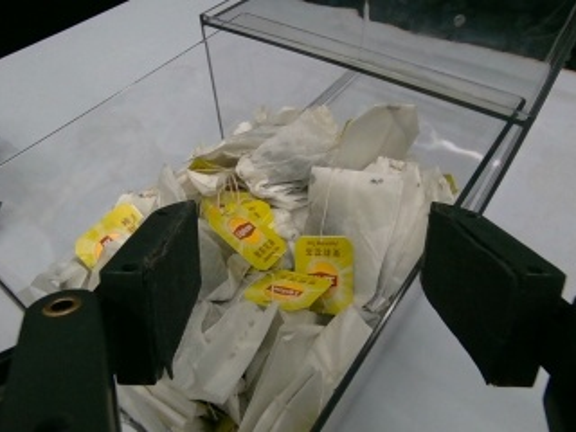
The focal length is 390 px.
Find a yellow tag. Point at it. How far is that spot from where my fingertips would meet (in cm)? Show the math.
Where the fingertips would meet: pixel (311, 238), depth: about 11.2 cm
Yellow tag: pixel (324, 256), depth: about 16.8 cm
Forward = object depth - fingertip depth = 16.8 - 11.2 = 5.6 cm
Right of the fingertips: about 1.0 cm
Down from the fingertips: about 1.1 cm
Straight-line distance = sqrt(forward^2 + right^2 + down^2) = sqrt(5.6^2 + 1.0^2 + 1.1^2) = 5.8 cm
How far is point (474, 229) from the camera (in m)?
0.082
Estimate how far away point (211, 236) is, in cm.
15.9
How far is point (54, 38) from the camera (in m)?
0.436
